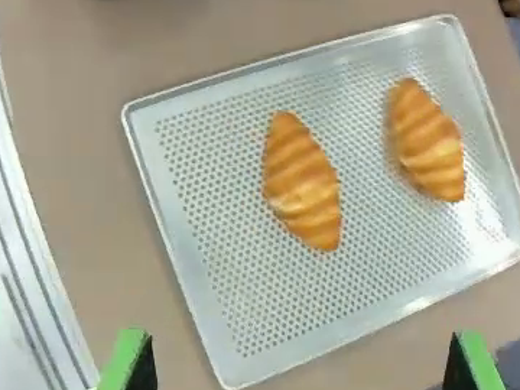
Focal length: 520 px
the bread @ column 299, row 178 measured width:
7.4 cm
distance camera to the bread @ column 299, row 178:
50.0 cm
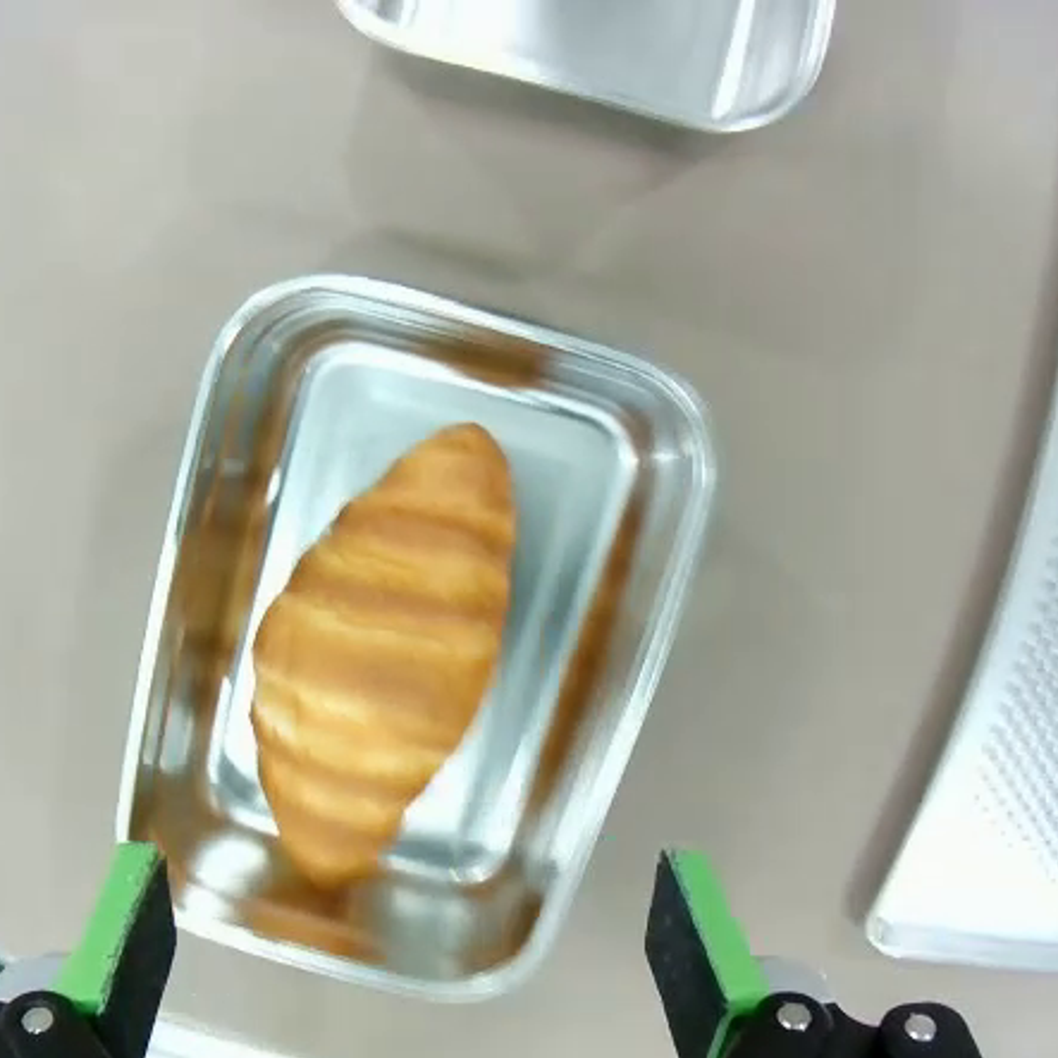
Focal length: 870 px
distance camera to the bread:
23.0 cm
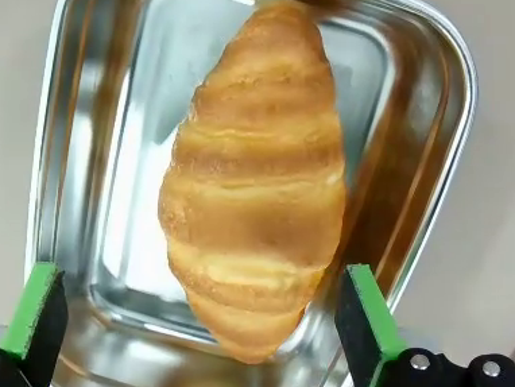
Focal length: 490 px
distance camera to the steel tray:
18.5 cm
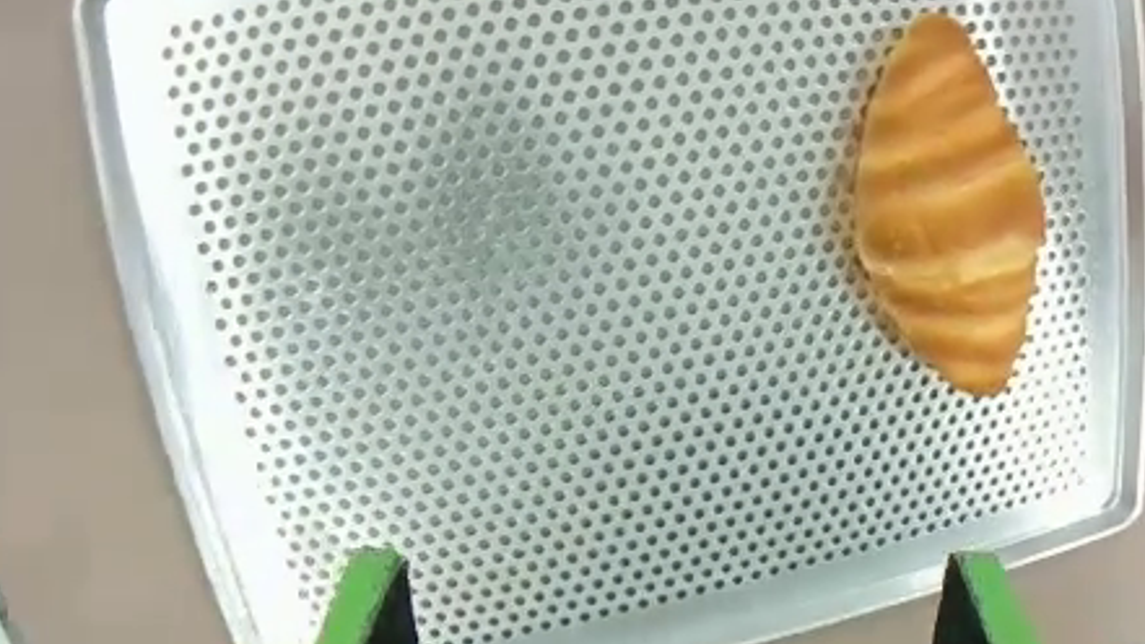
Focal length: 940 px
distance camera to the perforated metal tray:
32.3 cm
